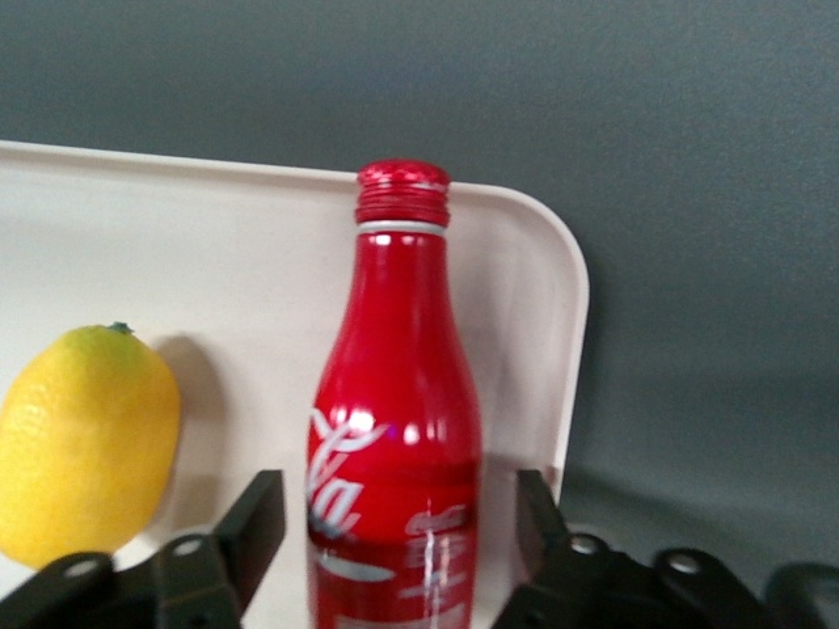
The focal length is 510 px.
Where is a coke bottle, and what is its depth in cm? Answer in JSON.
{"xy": [395, 434], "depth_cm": 13.0}
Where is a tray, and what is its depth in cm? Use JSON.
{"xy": [551, 302], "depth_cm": 18.0}
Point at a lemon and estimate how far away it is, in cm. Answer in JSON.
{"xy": [85, 439], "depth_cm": 14.0}
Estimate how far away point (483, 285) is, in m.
0.184
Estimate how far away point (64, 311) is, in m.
0.215
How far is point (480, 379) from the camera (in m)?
0.183
